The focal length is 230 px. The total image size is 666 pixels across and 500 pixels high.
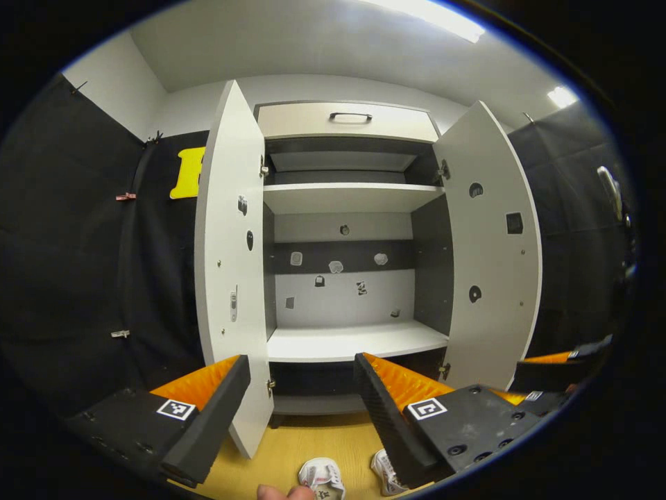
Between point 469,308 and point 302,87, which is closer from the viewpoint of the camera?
point 469,308

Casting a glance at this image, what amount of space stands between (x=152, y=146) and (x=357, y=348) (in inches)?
56.91

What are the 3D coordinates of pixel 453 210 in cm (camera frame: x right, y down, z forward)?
(30.9, -11.1, 49.9)

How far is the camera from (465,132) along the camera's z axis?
15.13 inches

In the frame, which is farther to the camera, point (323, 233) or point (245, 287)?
point (323, 233)

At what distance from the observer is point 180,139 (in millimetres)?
851

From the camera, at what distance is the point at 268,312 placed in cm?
57.5

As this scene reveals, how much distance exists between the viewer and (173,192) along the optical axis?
0.807m

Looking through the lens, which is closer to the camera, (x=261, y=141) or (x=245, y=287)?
(x=245, y=287)

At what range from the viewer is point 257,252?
0.438 m

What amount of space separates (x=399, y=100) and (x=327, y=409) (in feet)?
5.371

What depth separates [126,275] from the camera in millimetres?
650

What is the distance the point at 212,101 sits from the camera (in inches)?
36.94

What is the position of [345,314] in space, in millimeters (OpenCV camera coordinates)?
(49, 253, 745)

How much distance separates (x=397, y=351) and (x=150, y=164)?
4.600 feet

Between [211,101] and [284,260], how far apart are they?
126.2 centimetres

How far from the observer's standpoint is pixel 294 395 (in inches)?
19.66

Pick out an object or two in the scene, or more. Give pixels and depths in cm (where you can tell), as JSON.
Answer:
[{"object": "wooden floor", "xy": [288, 451]}, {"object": "shoe cabinet", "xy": [344, 341], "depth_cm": 56.2}]
